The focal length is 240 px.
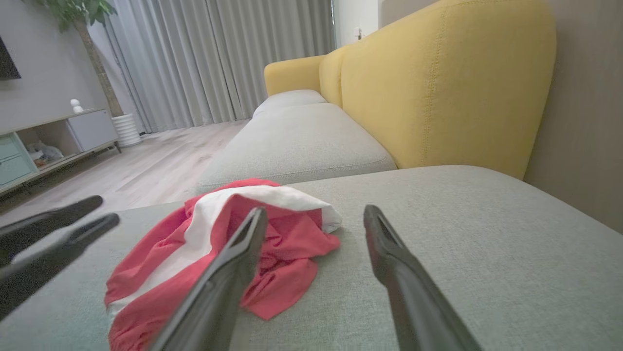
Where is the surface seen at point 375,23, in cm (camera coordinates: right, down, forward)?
(43.1, -115.7, 159.7)

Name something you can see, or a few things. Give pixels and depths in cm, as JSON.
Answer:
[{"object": "yellow backrest", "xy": [438, 87], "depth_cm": 51.1}, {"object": "wooden floor", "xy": [160, 161], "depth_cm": 212.5}]

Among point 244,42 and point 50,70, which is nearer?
point 50,70

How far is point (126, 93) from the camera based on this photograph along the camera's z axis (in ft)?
10.597

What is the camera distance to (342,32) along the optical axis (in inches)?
103.68

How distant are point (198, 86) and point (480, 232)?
3.872 m

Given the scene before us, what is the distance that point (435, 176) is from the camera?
1.382ft

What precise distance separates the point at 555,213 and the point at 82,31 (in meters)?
3.852

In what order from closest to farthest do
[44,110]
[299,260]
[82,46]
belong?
[299,260], [44,110], [82,46]

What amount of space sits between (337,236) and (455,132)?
438mm

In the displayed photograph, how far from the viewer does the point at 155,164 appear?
2.037 meters

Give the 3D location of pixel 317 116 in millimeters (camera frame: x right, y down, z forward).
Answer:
(26, -351, 1080)

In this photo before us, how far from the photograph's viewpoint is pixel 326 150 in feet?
2.226

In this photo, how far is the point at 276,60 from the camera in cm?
326.8

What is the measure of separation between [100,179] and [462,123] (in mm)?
2454

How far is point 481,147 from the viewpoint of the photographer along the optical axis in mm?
558

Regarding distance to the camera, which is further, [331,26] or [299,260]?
[331,26]

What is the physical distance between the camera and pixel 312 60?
8.425 ft
